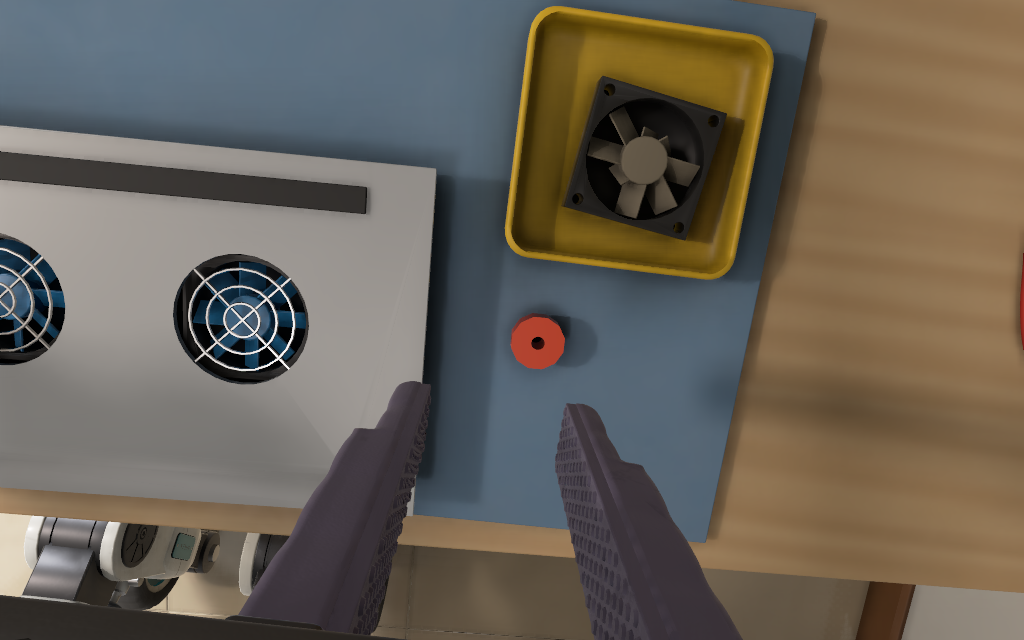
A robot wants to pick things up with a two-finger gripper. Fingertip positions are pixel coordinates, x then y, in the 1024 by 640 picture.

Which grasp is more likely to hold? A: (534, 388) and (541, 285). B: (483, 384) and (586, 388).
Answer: A

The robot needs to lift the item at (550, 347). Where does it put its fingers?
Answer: [[492, 351], [581, 323]]

